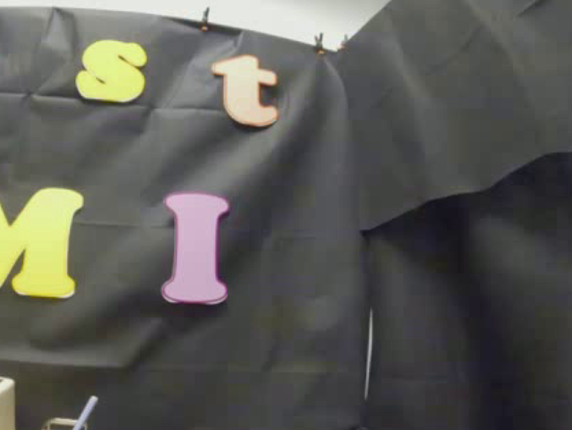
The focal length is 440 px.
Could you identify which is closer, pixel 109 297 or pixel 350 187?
pixel 109 297

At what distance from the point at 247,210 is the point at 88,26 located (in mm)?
833

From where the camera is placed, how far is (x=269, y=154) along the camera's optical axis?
1141 millimetres

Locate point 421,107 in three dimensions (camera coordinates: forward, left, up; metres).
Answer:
(0.934, -0.317, 0.279)

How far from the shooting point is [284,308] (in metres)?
1.01

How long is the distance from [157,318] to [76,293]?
0.19 metres

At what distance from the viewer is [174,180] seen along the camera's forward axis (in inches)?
41.93

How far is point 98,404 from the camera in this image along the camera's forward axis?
0.80 metres

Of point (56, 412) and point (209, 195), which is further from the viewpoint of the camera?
point (209, 195)

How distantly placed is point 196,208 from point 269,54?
65.7cm

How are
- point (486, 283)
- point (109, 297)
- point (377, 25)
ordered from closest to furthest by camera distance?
1. point (486, 283)
2. point (109, 297)
3. point (377, 25)

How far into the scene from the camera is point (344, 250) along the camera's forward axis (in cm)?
107.7

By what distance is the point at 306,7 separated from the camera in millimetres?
1489

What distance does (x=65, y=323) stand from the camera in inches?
33.04

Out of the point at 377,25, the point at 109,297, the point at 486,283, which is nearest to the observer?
the point at 486,283

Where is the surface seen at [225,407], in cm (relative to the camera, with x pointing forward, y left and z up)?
(89.2, 11.7, -48.6)

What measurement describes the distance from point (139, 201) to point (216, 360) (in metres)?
0.47

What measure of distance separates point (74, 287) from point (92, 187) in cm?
28.7

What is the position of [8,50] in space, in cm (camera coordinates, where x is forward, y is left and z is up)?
(104.3, 74.9, 61.2)

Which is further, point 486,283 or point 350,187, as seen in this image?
point 350,187

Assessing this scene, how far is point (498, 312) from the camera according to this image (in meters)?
0.69

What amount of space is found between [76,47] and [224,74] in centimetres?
44.6

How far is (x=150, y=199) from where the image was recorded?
102.5 centimetres
